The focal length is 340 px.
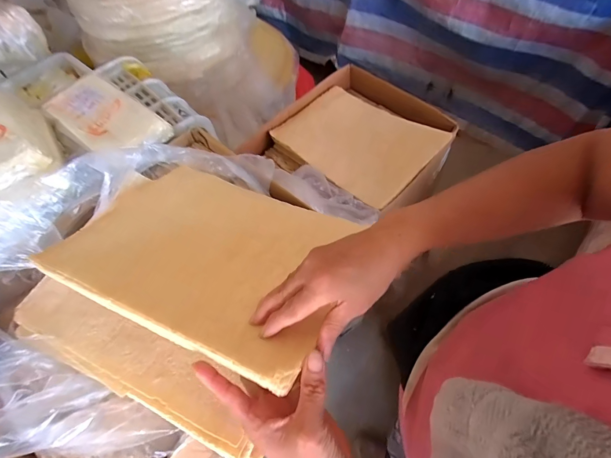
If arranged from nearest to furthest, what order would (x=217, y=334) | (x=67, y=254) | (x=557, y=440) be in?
(x=557, y=440)
(x=217, y=334)
(x=67, y=254)

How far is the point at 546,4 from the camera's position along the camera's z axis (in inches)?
61.33

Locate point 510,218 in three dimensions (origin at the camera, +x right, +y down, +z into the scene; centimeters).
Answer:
(19.4, -1.0, 31.7)

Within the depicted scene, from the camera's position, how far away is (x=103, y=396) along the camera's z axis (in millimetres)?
438

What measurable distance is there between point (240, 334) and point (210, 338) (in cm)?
2.8

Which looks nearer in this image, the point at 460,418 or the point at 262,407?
the point at 460,418

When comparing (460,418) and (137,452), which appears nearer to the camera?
(460,418)

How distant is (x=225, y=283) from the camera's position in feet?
1.306

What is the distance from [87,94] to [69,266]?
49.1 cm

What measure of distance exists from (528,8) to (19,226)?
2.117 meters

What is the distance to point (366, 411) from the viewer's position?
1.111m

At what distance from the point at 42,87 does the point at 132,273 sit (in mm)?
1146

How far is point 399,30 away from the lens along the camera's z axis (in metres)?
2.026

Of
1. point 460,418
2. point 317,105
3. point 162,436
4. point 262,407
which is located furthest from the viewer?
point 317,105

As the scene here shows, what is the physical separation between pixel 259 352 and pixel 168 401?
17.5cm

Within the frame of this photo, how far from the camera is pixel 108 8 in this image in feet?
3.474

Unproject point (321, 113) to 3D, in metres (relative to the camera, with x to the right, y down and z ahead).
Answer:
(0.049, -0.352, 1.022)

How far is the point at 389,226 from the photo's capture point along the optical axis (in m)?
0.293

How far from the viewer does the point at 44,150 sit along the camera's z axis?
0.611 m

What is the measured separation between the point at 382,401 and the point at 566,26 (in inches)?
73.39

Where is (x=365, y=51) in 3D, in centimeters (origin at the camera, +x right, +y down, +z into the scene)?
(38.6, -113.7, 214.9)

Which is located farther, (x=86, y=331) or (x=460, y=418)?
(x=86, y=331)

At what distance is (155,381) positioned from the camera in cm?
40.8
